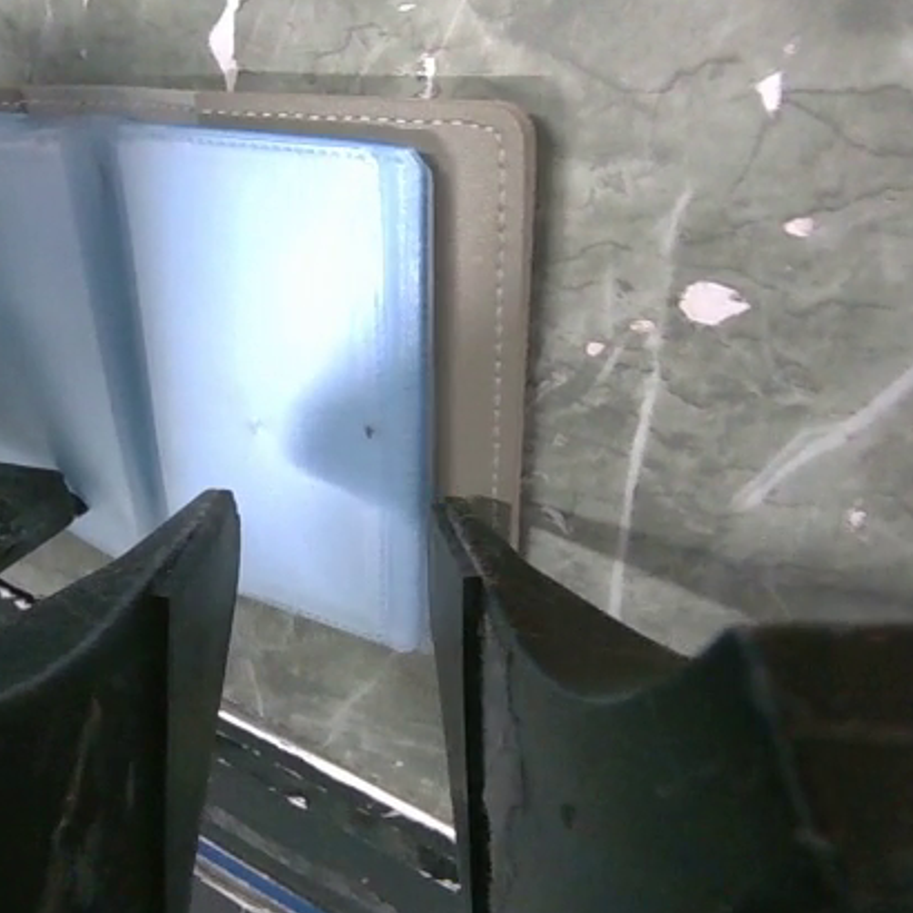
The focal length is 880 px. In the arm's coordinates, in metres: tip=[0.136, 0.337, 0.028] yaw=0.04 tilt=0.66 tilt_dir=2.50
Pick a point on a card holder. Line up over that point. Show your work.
Card holder: at (484, 303)
Where the gripper would land: (370, 486)
Gap right in the picture: about 0.016 m
Gap up in the picture: about 0.036 m
Picture right, in the arm's axes = (cos(yaw), sin(yaw)) = (cos(0.04), sin(0.04)) = (0.999, 0.040)
Picture up, in the arm's axes = (-sin(yaw), cos(yaw)) = (-0.040, 0.999)
Move = gap right * picture right + gap up * picture up = 0.016 * (0.999, 0.040) + 0.036 * (-0.040, 0.999) = (0.015, 0.037) m
New position = tip + move = (0.136, 0.337) + (0.015, 0.037) = (0.151, 0.374) m
Distance to move = sqrt(0.015^2 + 0.037^2) = 0.040 m
Lined up to begin with (within 0.02 m)? 0.040 >= 0.02, so no
